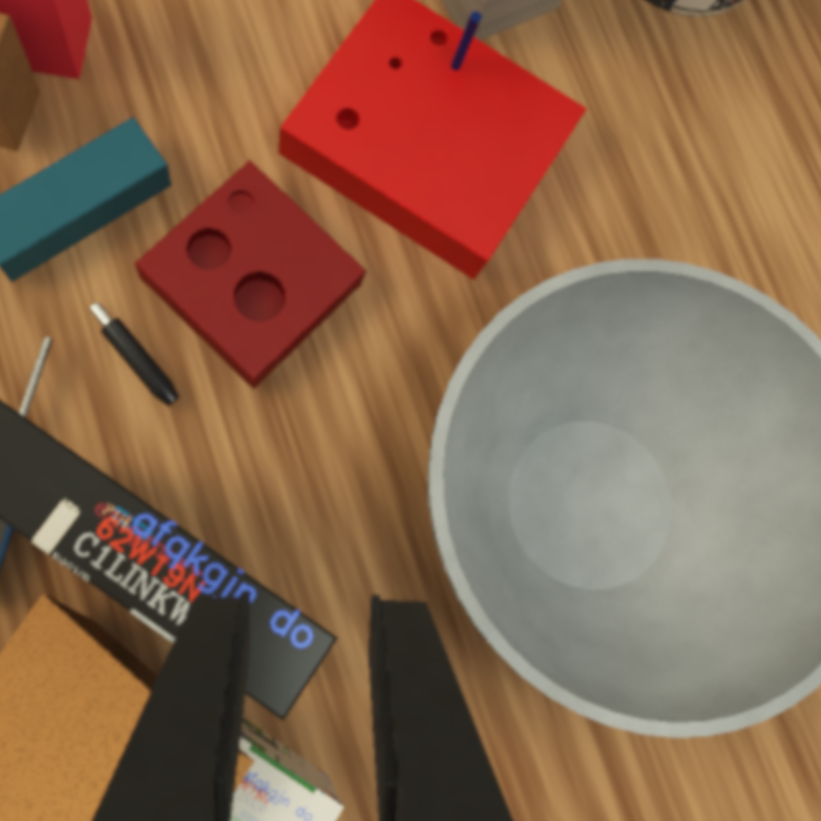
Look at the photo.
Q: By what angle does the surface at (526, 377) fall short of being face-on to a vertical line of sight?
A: 53°
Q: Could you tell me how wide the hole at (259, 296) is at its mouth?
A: 2.1 centimeters
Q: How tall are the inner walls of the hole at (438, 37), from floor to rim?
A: 0.6 centimeters
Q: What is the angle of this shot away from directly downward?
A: 15°
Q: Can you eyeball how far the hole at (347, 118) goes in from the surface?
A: 1.0 centimeters
